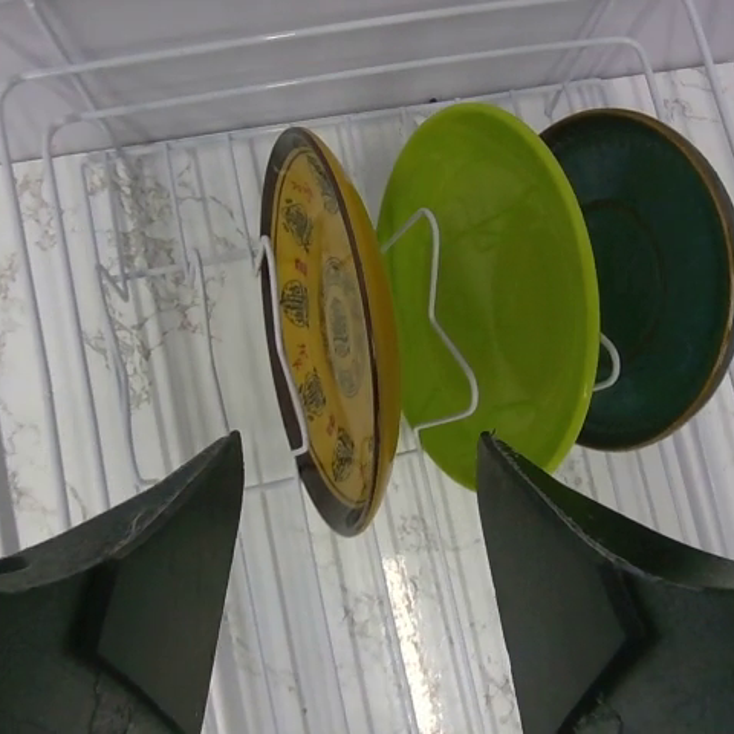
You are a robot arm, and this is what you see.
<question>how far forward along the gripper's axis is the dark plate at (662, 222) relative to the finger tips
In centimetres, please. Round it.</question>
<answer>10 cm</answer>
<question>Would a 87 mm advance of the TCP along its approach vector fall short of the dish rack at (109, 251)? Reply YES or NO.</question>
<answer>YES</answer>
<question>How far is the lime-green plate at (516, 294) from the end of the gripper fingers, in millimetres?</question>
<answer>90 mm</answer>
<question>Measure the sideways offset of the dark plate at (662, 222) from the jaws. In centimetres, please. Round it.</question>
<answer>right by 11 cm</answer>
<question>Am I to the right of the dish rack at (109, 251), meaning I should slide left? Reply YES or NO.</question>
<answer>YES</answer>
